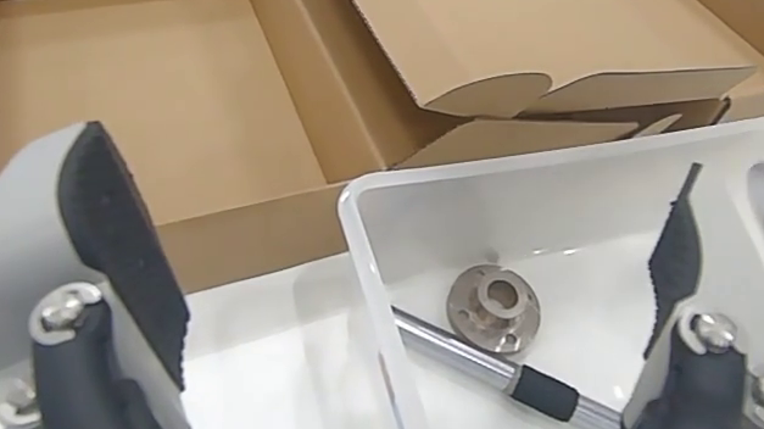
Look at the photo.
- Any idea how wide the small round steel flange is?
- 56 millimeters
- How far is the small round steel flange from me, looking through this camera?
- 344 millimeters
